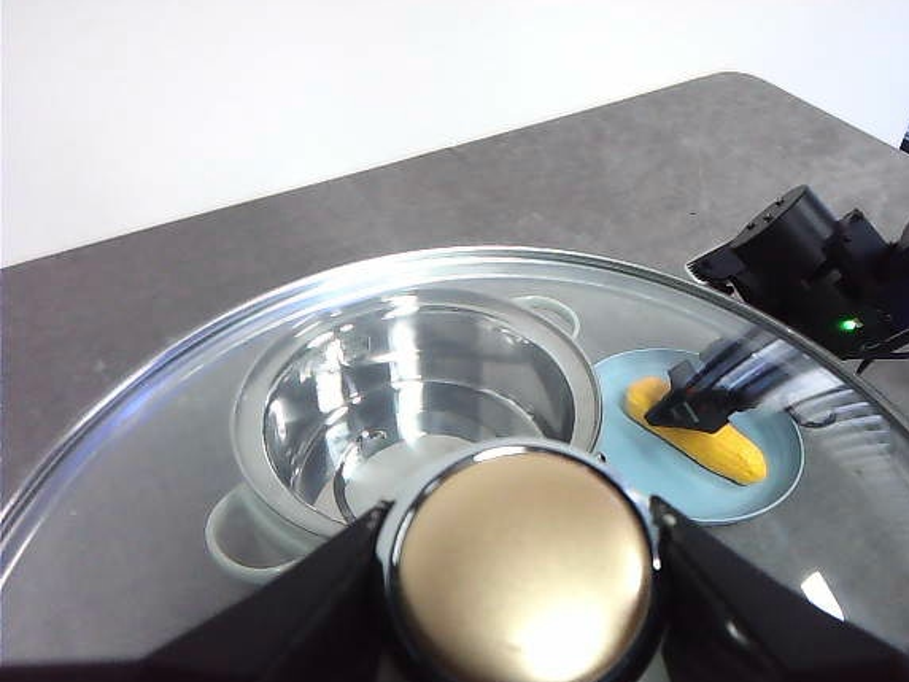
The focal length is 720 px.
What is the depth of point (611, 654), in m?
0.09
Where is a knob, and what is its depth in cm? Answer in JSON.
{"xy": [522, 573], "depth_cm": 9.8}
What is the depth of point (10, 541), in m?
0.15
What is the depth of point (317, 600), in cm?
9.3
